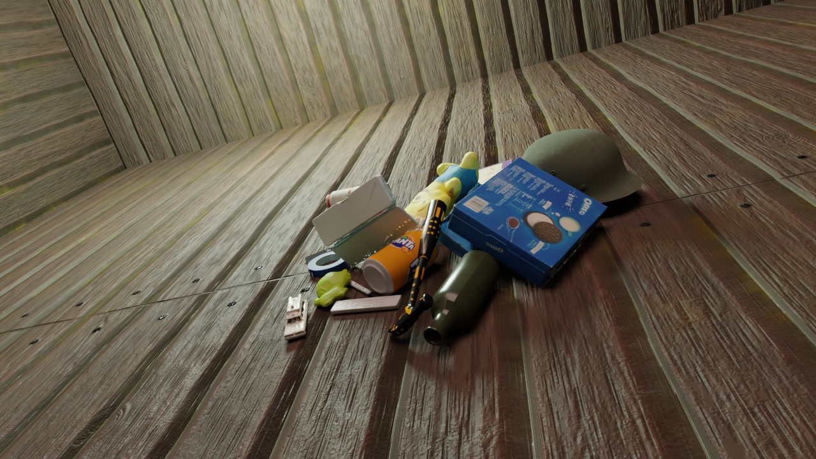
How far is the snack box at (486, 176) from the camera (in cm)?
140.9
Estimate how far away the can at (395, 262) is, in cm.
109.6
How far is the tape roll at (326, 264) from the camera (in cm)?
126.5
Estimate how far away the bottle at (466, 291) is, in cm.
91.9
